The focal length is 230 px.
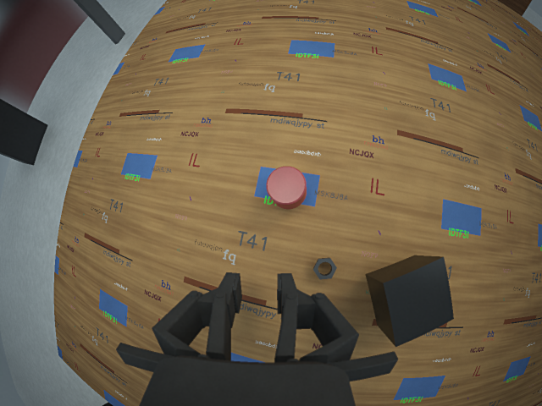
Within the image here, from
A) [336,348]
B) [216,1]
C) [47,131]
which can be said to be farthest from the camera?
[47,131]

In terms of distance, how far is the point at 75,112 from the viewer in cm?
138.5

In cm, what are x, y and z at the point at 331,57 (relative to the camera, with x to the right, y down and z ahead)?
(6.8, -16.2, 21.0)

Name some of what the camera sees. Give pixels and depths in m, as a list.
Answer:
- nut (329,273): 0.164 m
- block (411,297): 0.115 m
- cylinder (286,187): 0.166 m

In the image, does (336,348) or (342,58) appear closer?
(336,348)

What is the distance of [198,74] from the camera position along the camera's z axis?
23.5 cm

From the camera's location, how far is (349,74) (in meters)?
0.202

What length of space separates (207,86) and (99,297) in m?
0.286

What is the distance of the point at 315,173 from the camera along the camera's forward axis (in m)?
0.188

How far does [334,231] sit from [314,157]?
0.215 ft

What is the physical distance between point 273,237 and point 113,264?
18.9 cm

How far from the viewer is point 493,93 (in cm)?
16.7

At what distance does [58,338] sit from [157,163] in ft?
1.179

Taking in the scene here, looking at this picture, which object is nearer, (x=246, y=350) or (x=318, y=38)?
(x=246, y=350)

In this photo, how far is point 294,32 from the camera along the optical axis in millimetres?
226

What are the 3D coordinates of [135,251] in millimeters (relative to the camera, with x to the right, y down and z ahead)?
(-144, 51, 205)

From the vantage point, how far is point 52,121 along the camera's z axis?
1502 millimetres

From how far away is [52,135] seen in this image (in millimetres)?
1433
